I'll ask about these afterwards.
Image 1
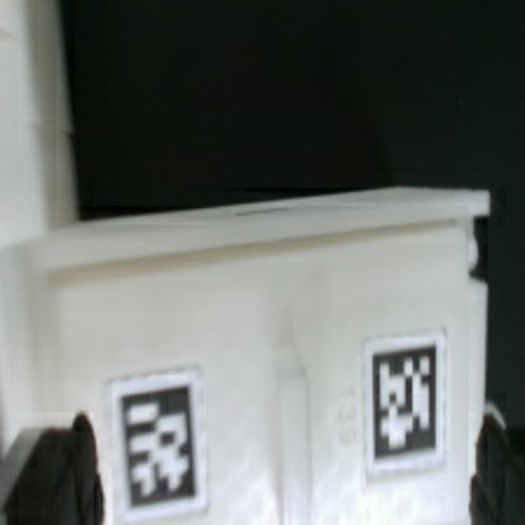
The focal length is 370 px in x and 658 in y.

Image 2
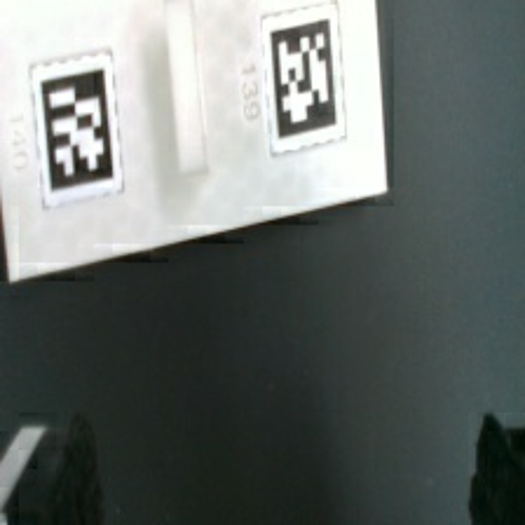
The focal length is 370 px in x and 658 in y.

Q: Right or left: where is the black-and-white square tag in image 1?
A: Right.
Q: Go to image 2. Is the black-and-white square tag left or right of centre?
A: Left.
